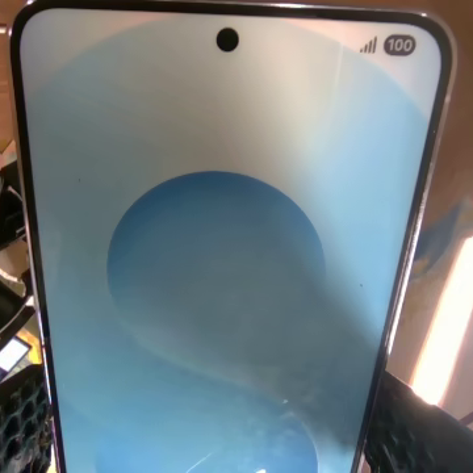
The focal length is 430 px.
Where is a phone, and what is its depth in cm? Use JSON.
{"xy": [230, 122], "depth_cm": 6.9}
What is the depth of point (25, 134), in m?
0.07
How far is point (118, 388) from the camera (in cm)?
8.8
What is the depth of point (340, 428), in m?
0.09
